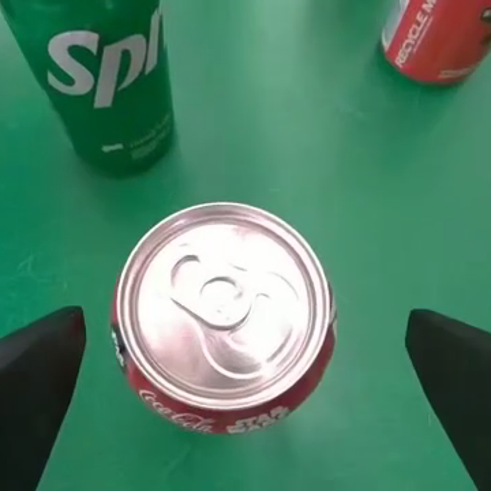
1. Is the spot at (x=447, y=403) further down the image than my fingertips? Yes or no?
Yes.
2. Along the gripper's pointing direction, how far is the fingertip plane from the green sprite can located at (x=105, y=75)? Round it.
4 inches along the approach axis.
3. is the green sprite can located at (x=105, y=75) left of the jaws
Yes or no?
yes
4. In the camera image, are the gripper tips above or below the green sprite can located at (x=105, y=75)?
In the camera image, the gripper tips are below the green sprite can located at (x=105, y=75).
